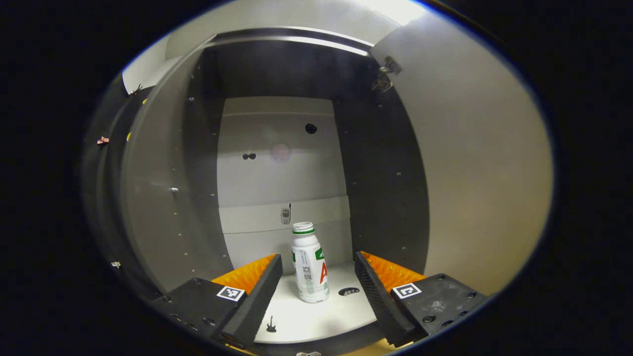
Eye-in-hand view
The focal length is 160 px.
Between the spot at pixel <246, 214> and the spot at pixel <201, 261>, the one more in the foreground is the spot at pixel <201, 261>.
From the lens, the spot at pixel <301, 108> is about 45 cm away.
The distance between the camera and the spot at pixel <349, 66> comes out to 28 cm.
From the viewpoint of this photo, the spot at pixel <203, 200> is 24 cm away.
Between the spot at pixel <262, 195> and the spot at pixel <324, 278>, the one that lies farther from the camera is the spot at pixel <262, 195>.
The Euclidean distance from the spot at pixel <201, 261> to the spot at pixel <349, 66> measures 53 cm.
